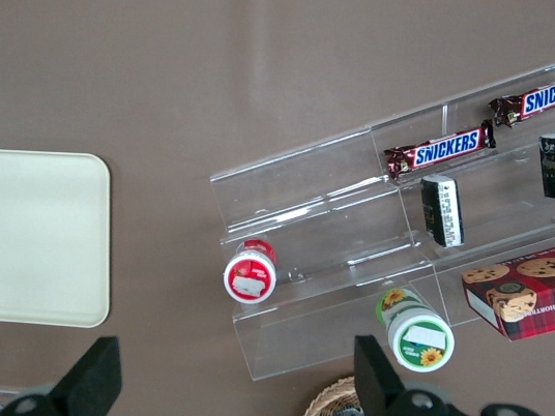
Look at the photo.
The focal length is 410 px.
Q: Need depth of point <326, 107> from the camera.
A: About 56.3 cm.
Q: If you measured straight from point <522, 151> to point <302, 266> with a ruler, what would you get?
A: About 32.9 cm.
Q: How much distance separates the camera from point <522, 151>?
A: About 55.1 cm.
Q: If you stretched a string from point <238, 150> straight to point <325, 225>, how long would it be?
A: About 16.2 cm.
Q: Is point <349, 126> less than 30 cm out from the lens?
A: No.
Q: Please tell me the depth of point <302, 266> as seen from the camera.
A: About 59.3 cm.
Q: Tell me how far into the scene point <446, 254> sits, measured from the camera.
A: About 53.1 cm.
